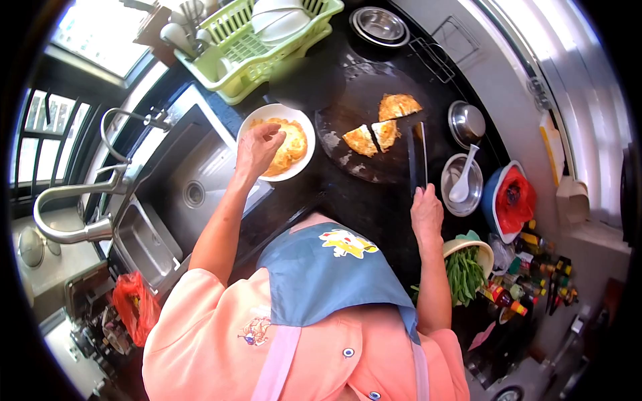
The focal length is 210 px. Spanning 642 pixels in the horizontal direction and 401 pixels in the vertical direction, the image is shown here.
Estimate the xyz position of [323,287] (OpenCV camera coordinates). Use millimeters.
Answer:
(-2, 117, 243)

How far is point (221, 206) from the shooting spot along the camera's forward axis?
0.339 metres

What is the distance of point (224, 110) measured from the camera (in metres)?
0.503

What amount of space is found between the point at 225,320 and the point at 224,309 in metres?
0.020

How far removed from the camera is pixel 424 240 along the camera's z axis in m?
0.387

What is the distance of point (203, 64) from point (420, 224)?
0.642m

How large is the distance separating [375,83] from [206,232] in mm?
548

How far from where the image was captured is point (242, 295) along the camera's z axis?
222 millimetres

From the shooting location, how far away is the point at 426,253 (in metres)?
0.383

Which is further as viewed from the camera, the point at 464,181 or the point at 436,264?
the point at 464,181

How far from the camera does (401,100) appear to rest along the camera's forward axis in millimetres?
487

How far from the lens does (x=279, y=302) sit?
8.39 inches

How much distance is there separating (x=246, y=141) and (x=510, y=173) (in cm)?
77.7

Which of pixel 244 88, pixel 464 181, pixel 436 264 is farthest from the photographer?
pixel 464 181

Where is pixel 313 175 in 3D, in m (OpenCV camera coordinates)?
(-0.030, -0.053, 0.553)

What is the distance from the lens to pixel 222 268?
0.340 metres

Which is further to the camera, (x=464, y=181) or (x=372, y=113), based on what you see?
(x=464, y=181)

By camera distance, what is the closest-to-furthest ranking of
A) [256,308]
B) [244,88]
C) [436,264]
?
[256,308] < [436,264] < [244,88]

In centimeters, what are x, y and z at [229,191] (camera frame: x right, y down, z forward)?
(-17.0, -0.8, 34.0)

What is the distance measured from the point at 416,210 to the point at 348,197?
0.647 ft

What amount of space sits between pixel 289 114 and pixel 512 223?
0.883 m

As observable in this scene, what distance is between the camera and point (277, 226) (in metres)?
0.546

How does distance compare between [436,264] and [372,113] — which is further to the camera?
[372,113]
